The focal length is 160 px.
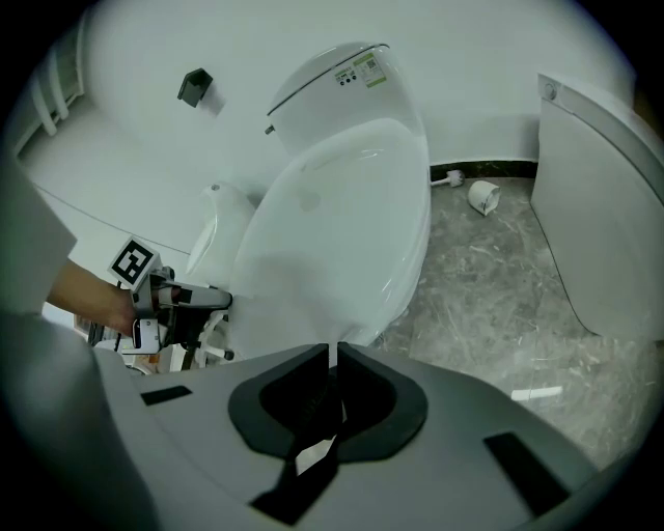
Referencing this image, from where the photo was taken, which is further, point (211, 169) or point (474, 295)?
point (211, 169)

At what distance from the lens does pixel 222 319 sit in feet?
3.556

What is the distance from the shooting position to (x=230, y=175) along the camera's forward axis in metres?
0.992

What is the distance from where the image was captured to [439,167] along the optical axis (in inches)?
22.73

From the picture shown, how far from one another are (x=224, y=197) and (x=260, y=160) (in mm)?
327

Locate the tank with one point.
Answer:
(338,88)

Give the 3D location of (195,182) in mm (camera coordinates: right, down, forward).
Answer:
(-1308, -833, 1101)

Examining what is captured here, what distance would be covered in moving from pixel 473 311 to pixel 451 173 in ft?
2.006

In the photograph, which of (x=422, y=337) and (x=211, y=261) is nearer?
(x=422, y=337)

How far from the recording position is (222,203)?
78.3cm

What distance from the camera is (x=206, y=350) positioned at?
0.865 meters

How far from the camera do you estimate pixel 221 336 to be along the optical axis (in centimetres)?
102.6

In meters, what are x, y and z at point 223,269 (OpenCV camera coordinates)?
(-0.700, 0.002, 0.892)

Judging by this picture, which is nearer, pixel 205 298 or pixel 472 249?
pixel 205 298

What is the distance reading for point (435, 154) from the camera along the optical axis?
54.0cm

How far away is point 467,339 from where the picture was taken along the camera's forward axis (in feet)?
1.217

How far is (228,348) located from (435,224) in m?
1.421

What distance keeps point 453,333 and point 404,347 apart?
169 mm
